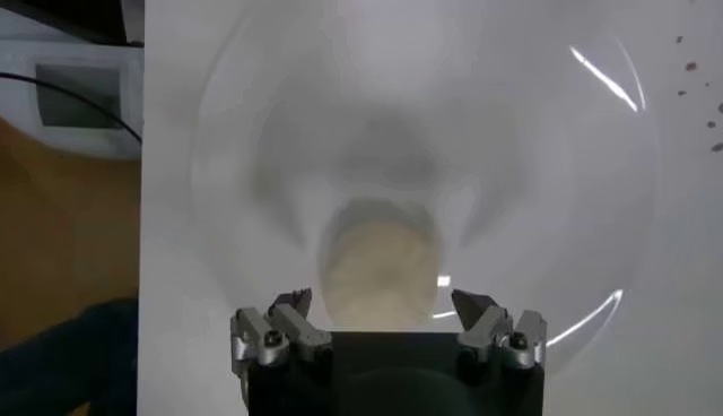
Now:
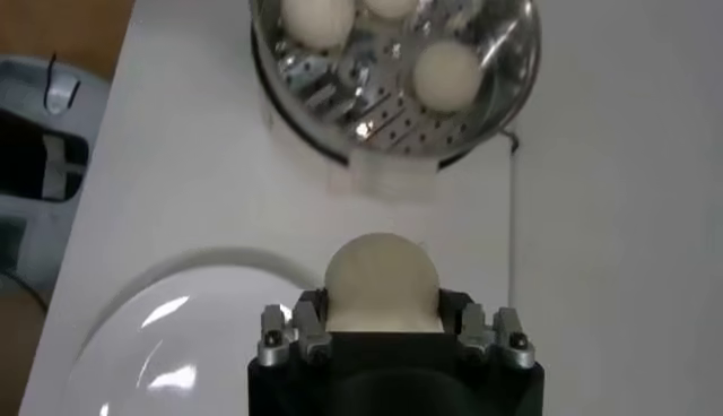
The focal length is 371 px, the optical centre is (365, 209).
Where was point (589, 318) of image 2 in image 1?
out of view
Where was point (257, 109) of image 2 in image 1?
out of view
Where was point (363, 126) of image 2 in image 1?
out of view
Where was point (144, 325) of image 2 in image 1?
[286, 60]
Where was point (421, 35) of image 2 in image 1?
out of view
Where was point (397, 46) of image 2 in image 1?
out of view
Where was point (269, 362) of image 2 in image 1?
on the gripper
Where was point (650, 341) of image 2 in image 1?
out of view
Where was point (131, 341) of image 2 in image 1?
[272, 88]
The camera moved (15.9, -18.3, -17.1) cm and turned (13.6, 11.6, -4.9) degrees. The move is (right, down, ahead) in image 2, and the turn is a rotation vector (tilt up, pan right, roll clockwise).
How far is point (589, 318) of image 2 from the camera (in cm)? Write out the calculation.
In image 1: out of view, so can't triangulate
Depth by eye ≈ 54.9 cm
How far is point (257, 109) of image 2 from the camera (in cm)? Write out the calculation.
In image 1: out of view, so can't triangulate
Depth by eye ≈ 52.2 cm
